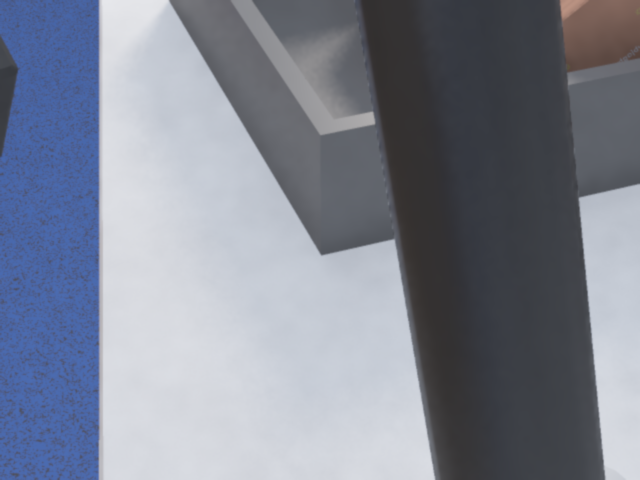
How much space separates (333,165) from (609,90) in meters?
0.155

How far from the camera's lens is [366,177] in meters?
0.784

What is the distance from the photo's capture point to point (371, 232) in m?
0.806

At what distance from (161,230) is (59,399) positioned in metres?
1.308

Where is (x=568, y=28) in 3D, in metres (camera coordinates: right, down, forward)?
(0.132, -0.113, 0.819)

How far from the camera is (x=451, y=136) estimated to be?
0.367 m

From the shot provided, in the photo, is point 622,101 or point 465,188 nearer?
point 465,188

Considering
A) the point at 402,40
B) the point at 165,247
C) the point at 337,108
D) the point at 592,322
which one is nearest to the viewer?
the point at 402,40

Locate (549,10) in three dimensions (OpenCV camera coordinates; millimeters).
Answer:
(54, -54, 362)

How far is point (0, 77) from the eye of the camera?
20.27 inches

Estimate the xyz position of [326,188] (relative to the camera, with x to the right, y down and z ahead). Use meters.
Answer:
(0.003, -0.026, 0.779)

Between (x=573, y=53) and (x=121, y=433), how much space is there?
0.323 metres

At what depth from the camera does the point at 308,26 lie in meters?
0.994

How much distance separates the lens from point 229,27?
2.910 feet

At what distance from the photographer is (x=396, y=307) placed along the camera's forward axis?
76.9 centimetres

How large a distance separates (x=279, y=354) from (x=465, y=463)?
1.060ft

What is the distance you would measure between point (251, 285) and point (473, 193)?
1.368 feet

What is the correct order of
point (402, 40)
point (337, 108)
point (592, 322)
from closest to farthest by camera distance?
point (402, 40) < point (592, 322) < point (337, 108)

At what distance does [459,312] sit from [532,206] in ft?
0.116

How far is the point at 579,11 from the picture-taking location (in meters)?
0.815

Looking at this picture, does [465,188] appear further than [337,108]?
No

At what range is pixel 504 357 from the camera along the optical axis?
40.0 cm
